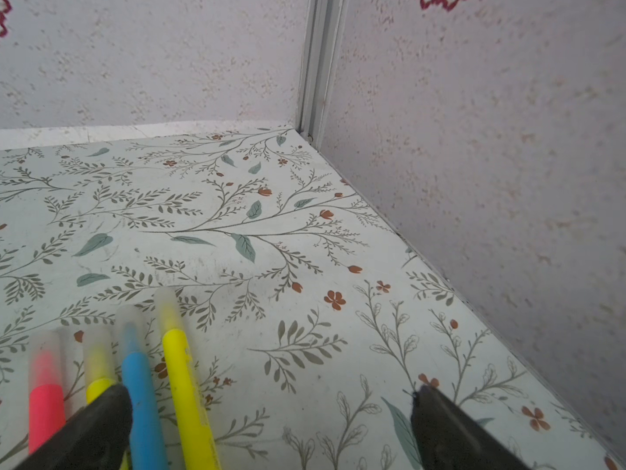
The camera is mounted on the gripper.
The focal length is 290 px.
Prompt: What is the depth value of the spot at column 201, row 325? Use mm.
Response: That's 197 mm.

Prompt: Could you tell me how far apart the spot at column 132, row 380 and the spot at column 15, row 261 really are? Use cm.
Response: About 15.6 cm, straight-line.

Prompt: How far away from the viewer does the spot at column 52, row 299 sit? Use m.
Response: 0.188 m.

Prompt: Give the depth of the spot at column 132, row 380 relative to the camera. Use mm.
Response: Close to 152 mm.

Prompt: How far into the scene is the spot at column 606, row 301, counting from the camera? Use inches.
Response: It's about 9.4 in away.

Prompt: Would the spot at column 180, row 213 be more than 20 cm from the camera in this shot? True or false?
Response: True.

